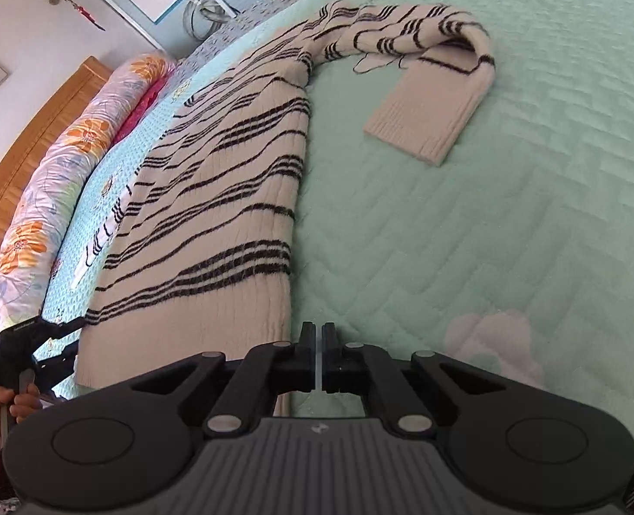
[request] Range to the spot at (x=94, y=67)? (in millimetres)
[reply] 1382 millimetres.
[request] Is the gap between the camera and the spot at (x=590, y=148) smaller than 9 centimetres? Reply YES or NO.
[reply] NO.
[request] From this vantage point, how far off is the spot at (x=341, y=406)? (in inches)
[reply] 5.0 inches.
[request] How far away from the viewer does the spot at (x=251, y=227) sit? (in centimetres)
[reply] 21.9 centimetres.
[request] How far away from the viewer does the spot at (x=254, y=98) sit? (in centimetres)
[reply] 35.3 centimetres.
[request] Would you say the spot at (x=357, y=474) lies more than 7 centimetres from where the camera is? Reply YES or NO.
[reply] NO.
